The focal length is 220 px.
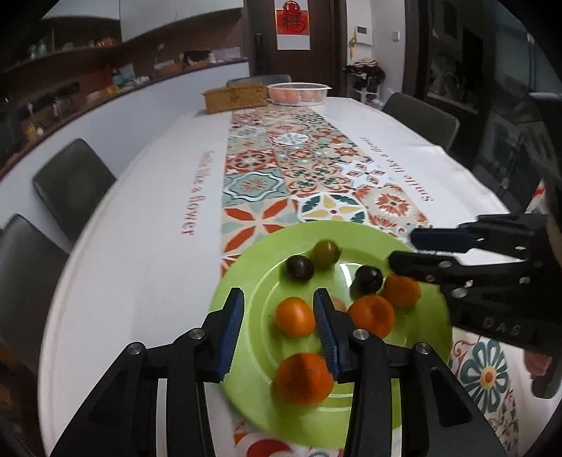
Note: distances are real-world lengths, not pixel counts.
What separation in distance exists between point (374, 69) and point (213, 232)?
2.097 m

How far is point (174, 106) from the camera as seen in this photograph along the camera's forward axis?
1.367 metres

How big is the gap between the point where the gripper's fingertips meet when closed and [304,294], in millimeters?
68

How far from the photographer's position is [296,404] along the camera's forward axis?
0.366ft

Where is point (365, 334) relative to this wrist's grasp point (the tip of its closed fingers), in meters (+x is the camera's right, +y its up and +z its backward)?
(0.035, -0.004, 0.055)

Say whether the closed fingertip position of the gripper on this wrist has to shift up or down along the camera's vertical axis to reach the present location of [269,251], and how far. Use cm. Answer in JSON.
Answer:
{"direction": "up", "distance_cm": 2.2}

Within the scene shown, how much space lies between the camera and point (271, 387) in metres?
0.131

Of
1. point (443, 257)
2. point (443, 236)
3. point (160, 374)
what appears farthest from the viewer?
point (443, 236)

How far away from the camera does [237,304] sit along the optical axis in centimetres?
10.5

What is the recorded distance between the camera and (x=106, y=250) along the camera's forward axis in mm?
253

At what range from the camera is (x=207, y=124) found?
626mm

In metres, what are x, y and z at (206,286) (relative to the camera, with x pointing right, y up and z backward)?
(-0.074, -0.049, -0.210)

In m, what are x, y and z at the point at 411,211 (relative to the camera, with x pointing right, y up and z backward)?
(0.195, 0.041, -0.273)

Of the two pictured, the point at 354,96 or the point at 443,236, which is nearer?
the point at 443,236

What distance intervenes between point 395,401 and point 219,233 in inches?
10.06

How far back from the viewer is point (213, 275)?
21.9cm

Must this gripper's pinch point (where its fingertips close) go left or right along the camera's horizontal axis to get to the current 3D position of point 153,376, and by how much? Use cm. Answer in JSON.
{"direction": "left", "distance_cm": 4.9}

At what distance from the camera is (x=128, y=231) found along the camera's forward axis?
0.911 ft

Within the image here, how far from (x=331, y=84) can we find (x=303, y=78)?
1.002ft

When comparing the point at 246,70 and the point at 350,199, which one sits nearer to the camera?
the point at 350,199

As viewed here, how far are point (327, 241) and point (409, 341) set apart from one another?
4.87 inches

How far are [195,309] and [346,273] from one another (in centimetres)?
15.2

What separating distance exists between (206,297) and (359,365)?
6.74 inches

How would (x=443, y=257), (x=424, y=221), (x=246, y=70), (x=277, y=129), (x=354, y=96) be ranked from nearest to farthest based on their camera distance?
(x=443, y=257), (x=424, y=221), (x=277, y=129), (x=246, y=70), (x=354, y=96)

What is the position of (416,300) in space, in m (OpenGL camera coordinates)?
(0.123, -0.055, -0.159)

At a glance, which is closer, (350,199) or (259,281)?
(259,281)

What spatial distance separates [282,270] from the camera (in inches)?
8.15
